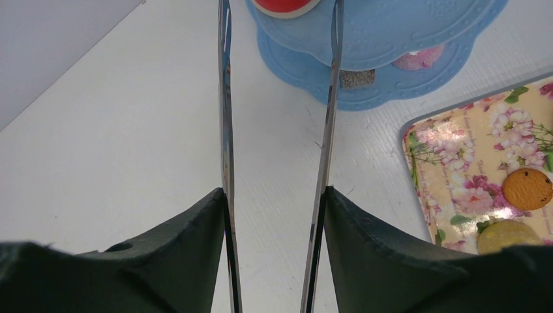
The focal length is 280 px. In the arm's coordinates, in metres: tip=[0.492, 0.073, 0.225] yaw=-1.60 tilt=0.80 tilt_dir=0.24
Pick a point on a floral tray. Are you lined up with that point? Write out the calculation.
Floral tray: pixel (484, 139)
Where the gripper would land if lowered straight down: (321, 154)
Gap right in the picture ≈ 0.173 m
Gap up in the picture ≈ 0.019 m
Picture right, in the arm's axes = (cos(yaw), sin(yaw)) = (cos(-1.60), sin(-1.60)) = (-0.029, -1.000)
Picture up, in the arm's axes = (-sin(yaw), cos(yaw)) = (1.000, -0.029)
Move = gap right × picture right + gap up × picture up = 0.173 × (-0.029, -1.000) + 0.019 × (1.000, -0.029) = (0.014, -0.174) m
New position = tip + move = (0.492, 0.073) + (0.014, -0.174) = (0.506, -0.101) m
Distance to move = √(0.014² + (-0.174)²) = 0.175 m
Lined up (within 0.02 m)? 0.175 ≥ 0.02, so no
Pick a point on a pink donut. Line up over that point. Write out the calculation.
Pink donut: pixel (415, 61)
Where the gripper would land if lowered straight down: (321, 154)
Gap right in the picture ≈ 0.097 m
Gap up in the picture ≈ 0.098 m
Picture right, in the arm's axes = (cos(yaw), sin(yaw)) = (cos(-1.60), sin(-1.60)) = (-0.029, -1.000)
Picture up, in the arm's axes = (-sin(yaw), cos(yaw)) = (1.000, -0.029)
Move = gap right × picture right + gap up × picture up = 0.097 × (-0.029, -1.000) + 0.098 × (1.000, -0.029) = (0.095, -0.100) m
New position = tip + move = (0.492, 0.073) + (0.095, -0.100) = (0.587, -0.027) m
Distance to move = √(0.095² + (-0.100)²) = 0.138 m
Lined up already (within 0.02 m)? 0.138 ≥ 0.02, so no
